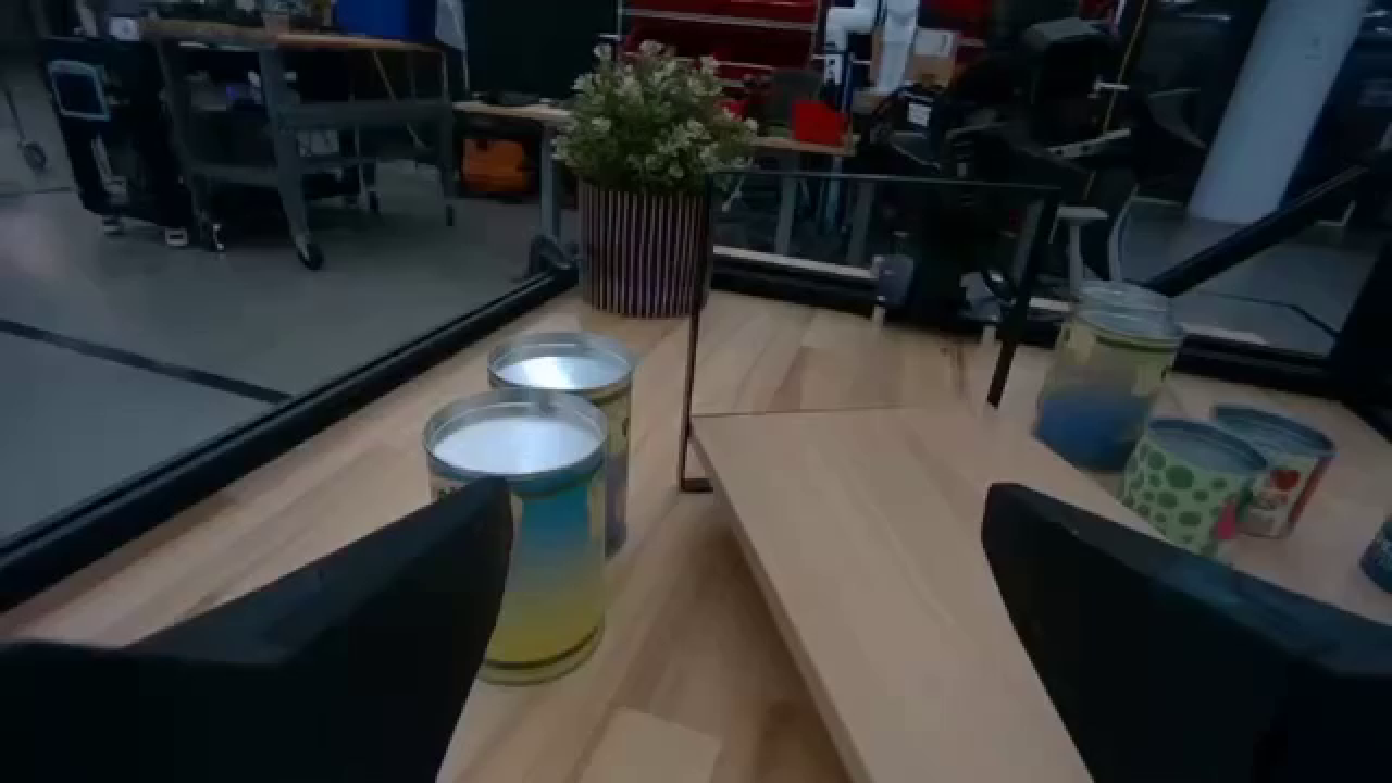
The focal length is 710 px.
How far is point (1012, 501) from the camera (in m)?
0.101
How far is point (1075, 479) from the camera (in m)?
0.373
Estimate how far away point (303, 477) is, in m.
0.392
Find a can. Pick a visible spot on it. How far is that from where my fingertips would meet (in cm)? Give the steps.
Where the fingertips would meet: pixel (766, 520), depth ≈ 11.0 cm
Can: pixel (514, 433), depth ≈ 26.5 cm
Forward = object depth - fingertip depth = 26.5 - 11.0 = 15.5 cm
Right of the fingertips ≈ -8.0 cm
Down from the fingertips ≈ -0.5 cm
Straight-line distance = sqrt(forward^2 + right^2 + down^2) = sqrt(15.5^2 + (-8.0)^2 + (-0.5)^2) = 17.4 cm
